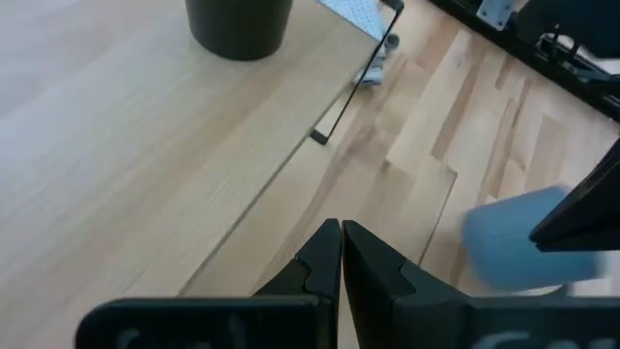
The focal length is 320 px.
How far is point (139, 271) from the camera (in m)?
0.133
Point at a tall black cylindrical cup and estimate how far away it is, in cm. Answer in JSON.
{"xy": [237, 27], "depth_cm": 17.0}
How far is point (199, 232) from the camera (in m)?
0.146
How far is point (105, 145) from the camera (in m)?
0.150
